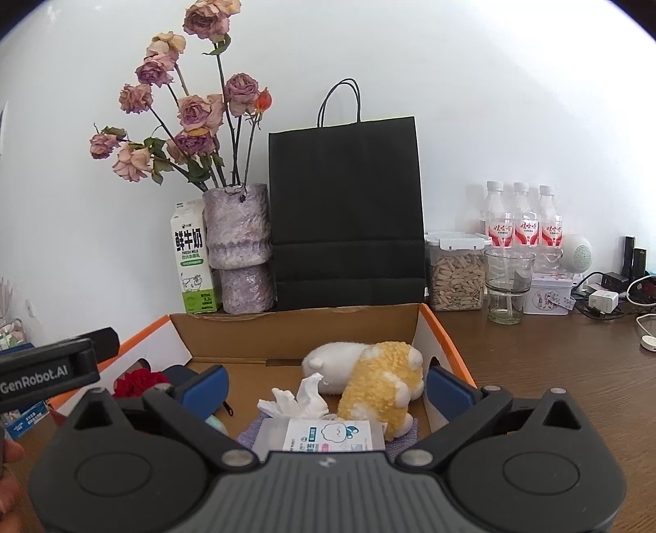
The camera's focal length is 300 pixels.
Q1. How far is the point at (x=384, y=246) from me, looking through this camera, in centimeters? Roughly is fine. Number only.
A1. 47

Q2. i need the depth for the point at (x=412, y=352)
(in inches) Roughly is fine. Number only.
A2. 10

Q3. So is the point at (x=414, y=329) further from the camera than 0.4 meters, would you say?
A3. Nope

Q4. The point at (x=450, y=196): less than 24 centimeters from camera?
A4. Nope

